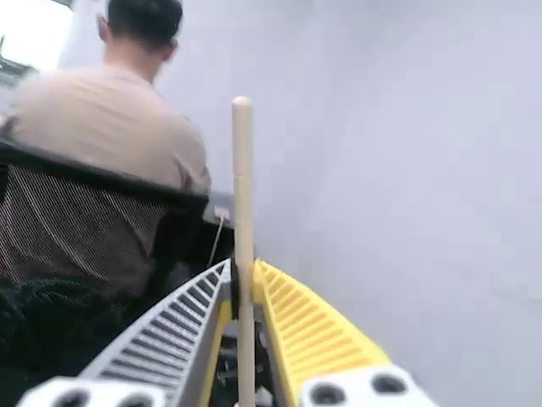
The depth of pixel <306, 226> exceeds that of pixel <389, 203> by 21.3 cm.
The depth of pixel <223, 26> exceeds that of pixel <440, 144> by 57.4 cm.
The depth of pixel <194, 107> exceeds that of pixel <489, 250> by 74.7 cm.
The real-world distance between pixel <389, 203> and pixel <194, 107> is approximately 86.2 cm.
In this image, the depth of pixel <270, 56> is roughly 136.7 cm.
